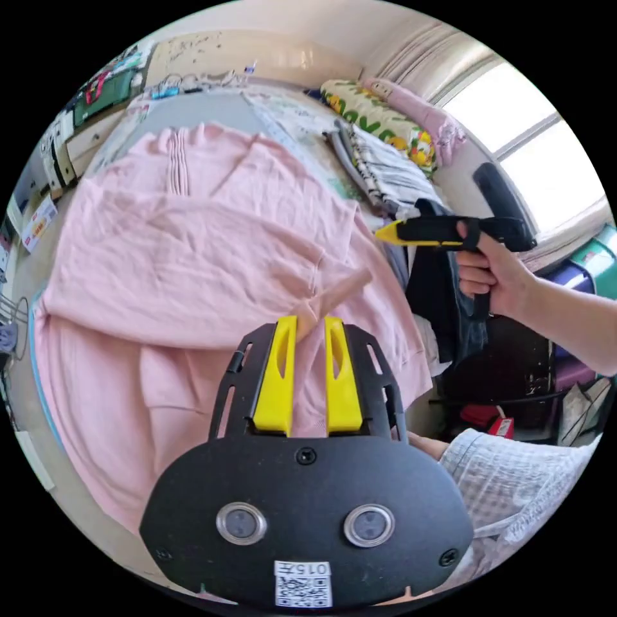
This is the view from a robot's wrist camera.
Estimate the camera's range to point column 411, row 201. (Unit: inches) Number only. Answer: 14.2
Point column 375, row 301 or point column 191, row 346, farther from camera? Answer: point column 375, row 301
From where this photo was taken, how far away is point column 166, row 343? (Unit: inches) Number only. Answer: 5.1
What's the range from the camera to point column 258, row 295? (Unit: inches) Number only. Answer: 7.1
